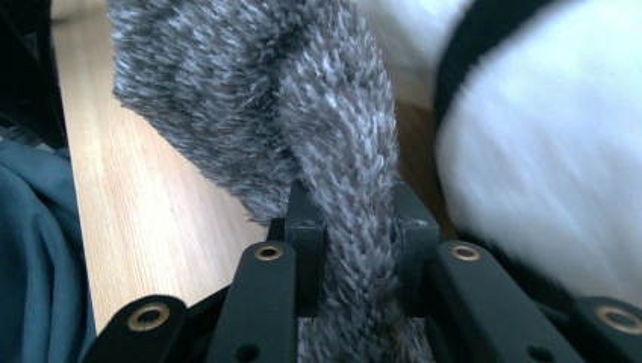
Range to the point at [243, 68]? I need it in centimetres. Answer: 8.8 centimetres
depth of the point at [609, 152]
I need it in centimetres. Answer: 7.8 centimetres
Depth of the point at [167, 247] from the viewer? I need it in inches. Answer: 7.7 inches
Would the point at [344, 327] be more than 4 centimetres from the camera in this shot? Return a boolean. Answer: true
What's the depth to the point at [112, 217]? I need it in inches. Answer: 8.3 inches
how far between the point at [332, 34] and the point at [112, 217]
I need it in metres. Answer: 0.198 metres
